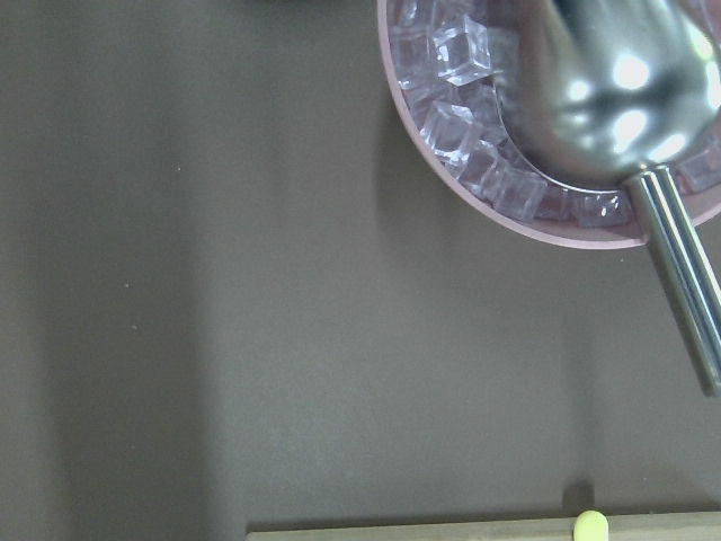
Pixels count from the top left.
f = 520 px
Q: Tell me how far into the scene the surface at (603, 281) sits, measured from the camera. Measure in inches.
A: 13.1 in
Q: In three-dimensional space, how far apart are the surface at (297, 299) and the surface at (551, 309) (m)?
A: 0.161 m
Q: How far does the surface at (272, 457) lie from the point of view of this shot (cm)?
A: 32.8 cm
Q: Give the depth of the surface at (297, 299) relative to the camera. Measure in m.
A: 0.318 m
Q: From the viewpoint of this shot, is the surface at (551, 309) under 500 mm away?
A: Yes
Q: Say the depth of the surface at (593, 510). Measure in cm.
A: 35.0 cm
